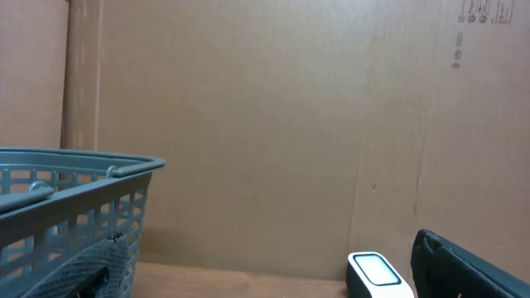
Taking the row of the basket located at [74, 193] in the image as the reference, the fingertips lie below it.
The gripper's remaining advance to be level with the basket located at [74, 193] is 11.8 cm.
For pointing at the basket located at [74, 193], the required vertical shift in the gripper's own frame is down.
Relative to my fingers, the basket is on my left.
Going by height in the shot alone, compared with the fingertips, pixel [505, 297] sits lower.
